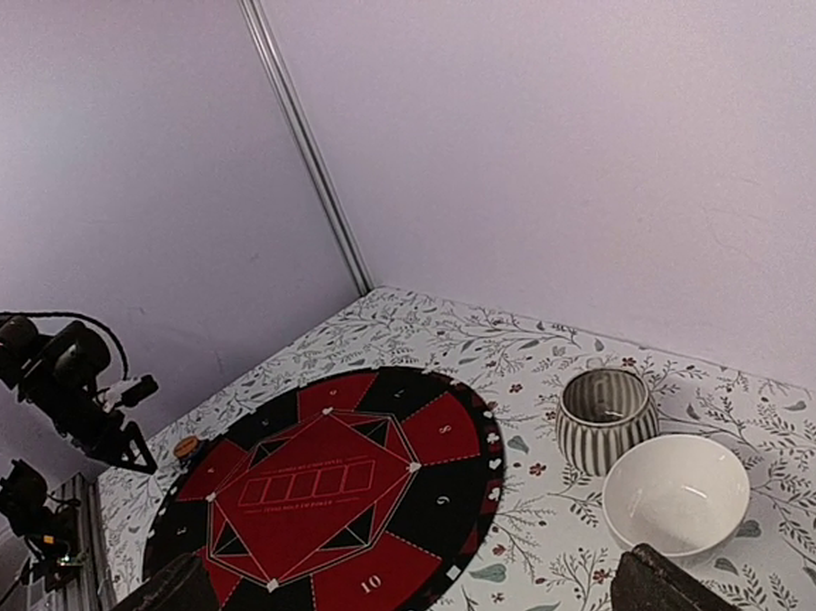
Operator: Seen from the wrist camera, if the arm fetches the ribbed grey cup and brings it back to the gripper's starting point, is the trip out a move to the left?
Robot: No
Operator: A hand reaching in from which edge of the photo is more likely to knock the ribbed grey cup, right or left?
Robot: Right
